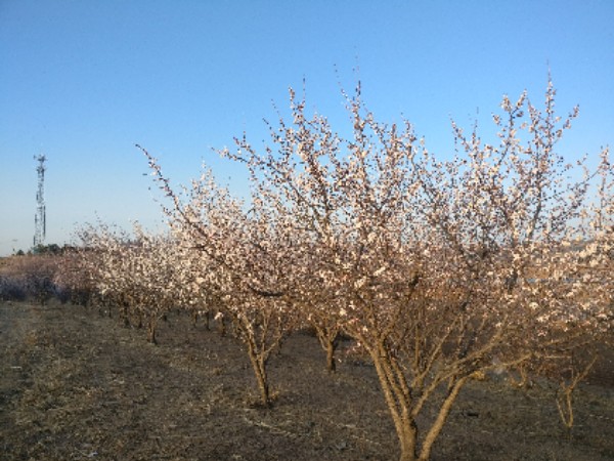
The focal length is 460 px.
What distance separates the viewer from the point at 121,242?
33.1 m

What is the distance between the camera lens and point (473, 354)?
21.3ft

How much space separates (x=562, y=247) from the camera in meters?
7.07

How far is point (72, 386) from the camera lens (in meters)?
12.9

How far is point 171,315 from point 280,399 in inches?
862

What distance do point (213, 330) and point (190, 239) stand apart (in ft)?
53.2

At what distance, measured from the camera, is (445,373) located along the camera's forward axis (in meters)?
7.39

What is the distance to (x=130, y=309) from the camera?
2769cm

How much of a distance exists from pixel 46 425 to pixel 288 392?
641 cm

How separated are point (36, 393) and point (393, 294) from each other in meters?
10.2

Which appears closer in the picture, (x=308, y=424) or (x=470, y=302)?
(x=470, y=302)

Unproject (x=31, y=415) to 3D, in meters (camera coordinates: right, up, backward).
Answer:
(-6.30, -4.22, -10.52)

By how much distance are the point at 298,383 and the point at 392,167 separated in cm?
1006

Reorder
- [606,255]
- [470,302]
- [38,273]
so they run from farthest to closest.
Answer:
[38,273]
[470,302]
[606,255]

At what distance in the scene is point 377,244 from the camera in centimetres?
670

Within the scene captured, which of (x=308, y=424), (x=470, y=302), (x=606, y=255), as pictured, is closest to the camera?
(x=606, y=255)

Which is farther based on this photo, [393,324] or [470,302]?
[470,302]

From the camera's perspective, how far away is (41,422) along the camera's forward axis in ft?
33.2

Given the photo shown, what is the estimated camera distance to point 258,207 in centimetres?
1009

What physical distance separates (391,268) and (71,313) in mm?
29305

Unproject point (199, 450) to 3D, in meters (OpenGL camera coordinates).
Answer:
(-2.08, -4.23, -8.88)

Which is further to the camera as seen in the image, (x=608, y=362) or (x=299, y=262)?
(x=608, y=362)

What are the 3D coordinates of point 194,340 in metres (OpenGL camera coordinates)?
(-5.51, -5.41, -22.66)
